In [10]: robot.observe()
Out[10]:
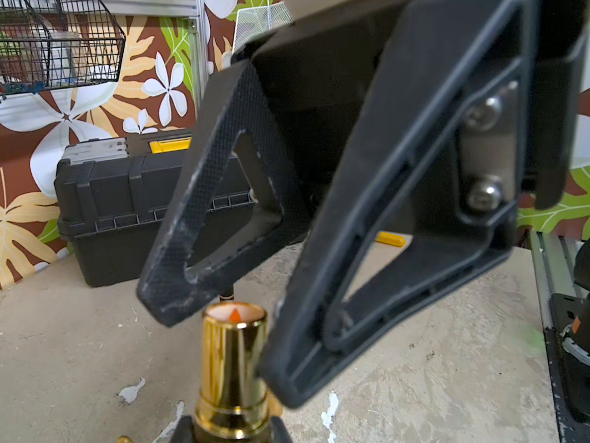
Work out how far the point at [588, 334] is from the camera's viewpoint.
41.5 centimeters

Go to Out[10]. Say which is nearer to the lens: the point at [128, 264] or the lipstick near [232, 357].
The lipstick near [232, 357]

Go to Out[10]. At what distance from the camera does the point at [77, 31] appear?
55.1 centimeters

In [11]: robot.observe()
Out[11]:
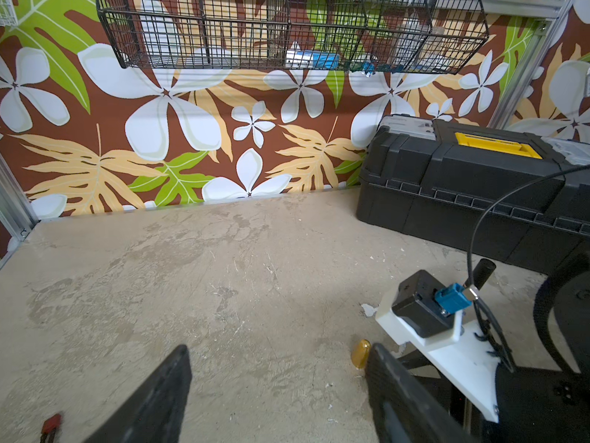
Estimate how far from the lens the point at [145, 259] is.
42.7 centimeters

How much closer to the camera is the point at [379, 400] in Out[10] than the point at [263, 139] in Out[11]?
21.3 centimeters

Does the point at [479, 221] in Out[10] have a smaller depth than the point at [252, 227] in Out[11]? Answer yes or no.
Yes

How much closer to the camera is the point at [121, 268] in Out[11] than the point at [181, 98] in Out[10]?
42.3 centimeters

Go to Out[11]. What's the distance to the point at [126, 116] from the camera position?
46.0 centimeters

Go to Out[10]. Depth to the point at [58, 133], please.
55.3 centimeters

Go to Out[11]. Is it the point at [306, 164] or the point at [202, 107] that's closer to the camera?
The point at [202, 107]

